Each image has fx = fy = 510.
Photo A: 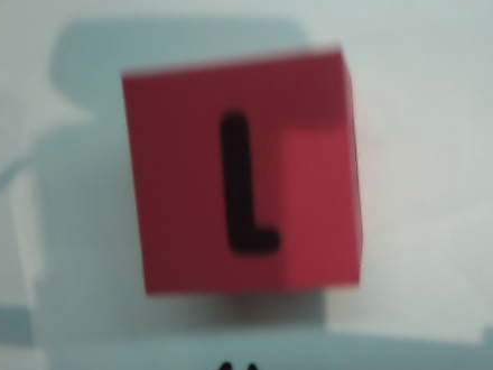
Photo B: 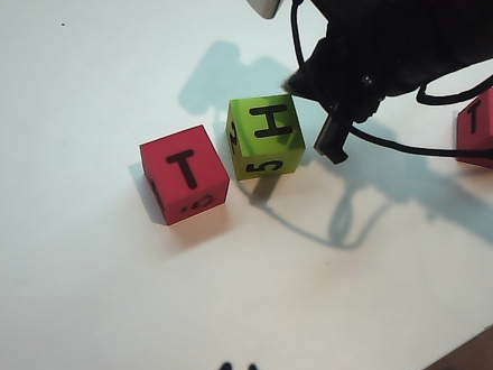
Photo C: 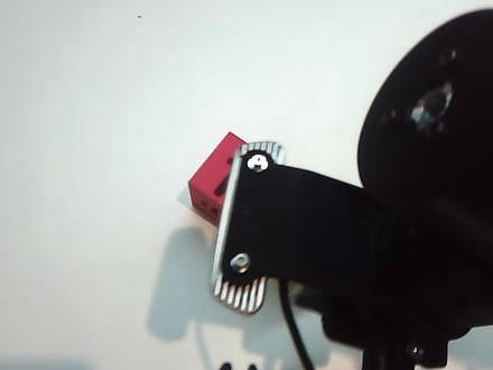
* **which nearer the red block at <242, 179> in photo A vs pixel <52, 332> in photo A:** The red block at <242, 179> in photo A.
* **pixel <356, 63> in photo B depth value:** 32 cm.
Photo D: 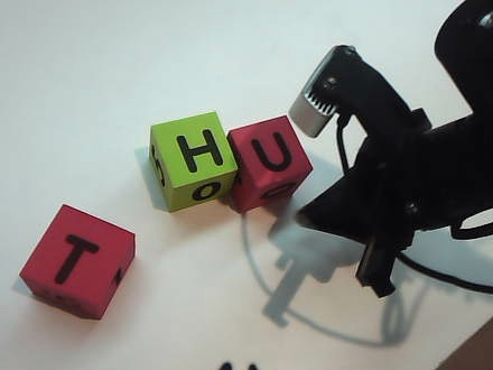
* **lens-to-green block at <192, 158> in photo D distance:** 37 cm.
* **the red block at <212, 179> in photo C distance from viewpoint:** 37 cm.
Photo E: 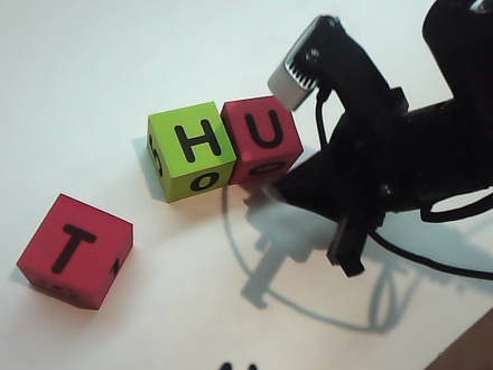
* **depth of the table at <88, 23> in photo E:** 45 cm.
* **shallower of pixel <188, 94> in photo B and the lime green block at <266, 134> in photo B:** The lime green block at <266, 134> in photo B.
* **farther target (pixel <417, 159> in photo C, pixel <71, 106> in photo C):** Pixel <71, 106> in photo C.
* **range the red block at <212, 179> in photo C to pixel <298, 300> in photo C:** 11 cm.
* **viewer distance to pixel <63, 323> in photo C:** 38 cm.
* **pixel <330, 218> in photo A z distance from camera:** 11 cm.
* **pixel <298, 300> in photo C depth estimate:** 30 cm.
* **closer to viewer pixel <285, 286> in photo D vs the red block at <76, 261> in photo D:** The red block at <76, 261> in photo D.
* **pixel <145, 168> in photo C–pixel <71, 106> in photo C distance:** 8 cm.
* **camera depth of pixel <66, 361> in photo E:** 35 cm.
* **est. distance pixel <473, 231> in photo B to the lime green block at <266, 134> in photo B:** 21 cm.
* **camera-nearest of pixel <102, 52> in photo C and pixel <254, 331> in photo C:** Pixel <254, 331> in photo C.
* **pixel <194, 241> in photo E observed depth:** 39 cm.
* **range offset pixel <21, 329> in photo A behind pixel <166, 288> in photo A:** 7 cm.
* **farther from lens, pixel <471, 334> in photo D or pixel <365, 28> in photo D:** Pixel <365, 28> in photo D.
